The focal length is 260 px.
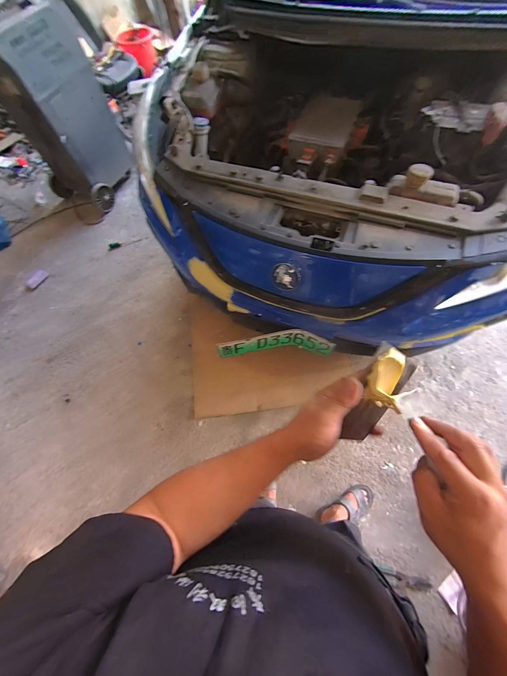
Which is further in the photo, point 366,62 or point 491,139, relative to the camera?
point 366,62

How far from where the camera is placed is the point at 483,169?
88.8cm

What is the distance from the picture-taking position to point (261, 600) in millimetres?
208

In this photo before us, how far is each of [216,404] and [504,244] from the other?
1273 millimetres

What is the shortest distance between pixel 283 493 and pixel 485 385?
1.202 meters

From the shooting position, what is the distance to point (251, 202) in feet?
2.823

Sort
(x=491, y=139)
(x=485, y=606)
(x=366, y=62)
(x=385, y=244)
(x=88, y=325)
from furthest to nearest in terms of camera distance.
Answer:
(x=88, y=325) → (x=366, y=62) → (x=491, y=139) → (x=385, y=244) → (x=485, y=606)

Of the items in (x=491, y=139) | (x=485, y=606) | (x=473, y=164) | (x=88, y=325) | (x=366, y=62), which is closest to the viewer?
(x=485, y=606)

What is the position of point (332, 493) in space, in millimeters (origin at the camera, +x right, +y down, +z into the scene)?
(363, 714, 1178)

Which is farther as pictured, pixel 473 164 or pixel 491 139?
pixel 473 164

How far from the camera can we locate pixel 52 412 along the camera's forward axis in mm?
1431

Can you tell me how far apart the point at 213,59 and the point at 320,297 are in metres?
1.188

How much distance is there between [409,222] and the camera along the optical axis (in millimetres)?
768

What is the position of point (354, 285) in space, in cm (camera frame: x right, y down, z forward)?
(47.7, -24.8, 121.2)

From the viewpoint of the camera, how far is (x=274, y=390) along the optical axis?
136.3 cm

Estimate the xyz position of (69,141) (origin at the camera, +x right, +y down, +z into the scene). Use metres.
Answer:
(-1.290, -1.379, 1.795)

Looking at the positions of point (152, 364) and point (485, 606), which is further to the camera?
point (152, 364)

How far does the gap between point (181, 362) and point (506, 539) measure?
1449 mm

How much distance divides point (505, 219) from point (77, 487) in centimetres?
196.4

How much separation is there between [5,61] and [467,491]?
248.5 cm

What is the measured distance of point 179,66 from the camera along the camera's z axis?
1.121 m

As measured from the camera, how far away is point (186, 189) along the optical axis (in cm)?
92.1

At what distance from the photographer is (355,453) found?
1236mm
